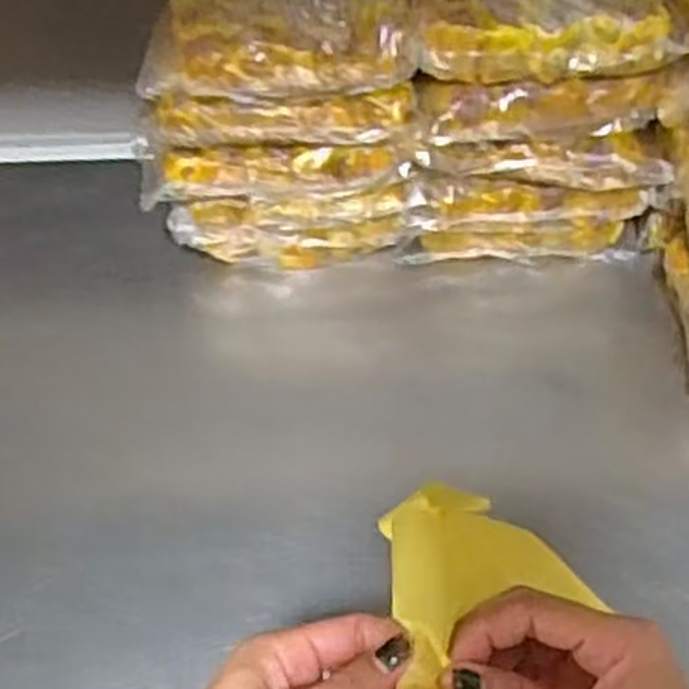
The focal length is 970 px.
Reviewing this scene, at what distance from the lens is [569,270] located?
0.68 meters

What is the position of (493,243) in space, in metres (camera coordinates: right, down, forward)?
(0.103, -0.067, 0.674)

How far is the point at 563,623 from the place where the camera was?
33.9cm

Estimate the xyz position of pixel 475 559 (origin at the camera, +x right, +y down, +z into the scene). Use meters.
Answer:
(0.056, 0.092, 0.402)

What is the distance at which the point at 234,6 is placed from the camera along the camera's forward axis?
589 mm

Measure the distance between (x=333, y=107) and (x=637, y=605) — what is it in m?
0.36

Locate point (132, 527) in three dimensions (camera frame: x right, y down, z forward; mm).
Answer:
(-129, 114, 595)

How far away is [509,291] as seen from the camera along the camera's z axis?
698mm

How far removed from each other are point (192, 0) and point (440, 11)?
5.62 inches

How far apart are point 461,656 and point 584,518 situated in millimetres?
321

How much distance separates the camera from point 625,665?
323mm

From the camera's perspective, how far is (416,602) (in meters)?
0.36

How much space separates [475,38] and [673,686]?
1.252ft

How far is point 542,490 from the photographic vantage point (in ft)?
2.15

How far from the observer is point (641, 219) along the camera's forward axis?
67.8 centimetres

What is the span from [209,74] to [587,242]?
0.28 m

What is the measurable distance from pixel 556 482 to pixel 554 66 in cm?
26.6

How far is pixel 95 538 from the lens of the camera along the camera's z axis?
0.58 metres
